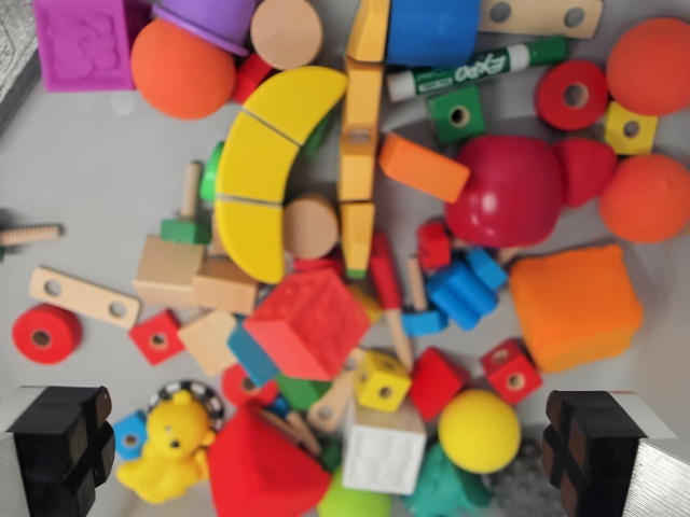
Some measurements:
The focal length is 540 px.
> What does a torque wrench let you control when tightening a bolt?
How much torque is applied
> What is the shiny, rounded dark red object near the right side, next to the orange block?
It looks like a toy apple.
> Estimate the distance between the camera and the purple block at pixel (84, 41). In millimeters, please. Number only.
331
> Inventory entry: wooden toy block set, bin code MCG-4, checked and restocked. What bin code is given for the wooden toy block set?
The bin code is MCG-4.
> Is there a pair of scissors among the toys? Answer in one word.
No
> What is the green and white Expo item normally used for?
Writing on a whiteboard
